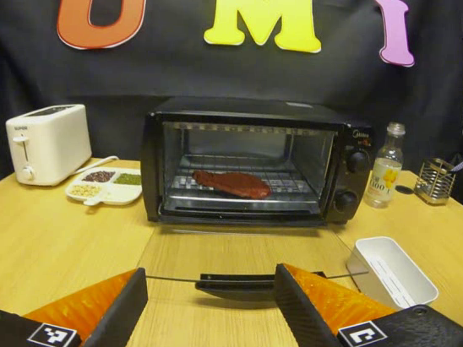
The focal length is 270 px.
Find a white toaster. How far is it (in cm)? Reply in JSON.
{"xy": [47, 143], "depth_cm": 45.2}
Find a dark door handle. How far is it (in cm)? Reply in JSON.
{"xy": [236, 283], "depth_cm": 24.5}
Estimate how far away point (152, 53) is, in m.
0.670
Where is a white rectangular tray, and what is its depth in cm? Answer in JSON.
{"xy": [391, 270], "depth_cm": 28.2}
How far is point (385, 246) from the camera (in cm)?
30.5
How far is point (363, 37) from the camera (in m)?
0.662
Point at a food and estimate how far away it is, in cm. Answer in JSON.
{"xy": [231, 183], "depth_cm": 42.4}
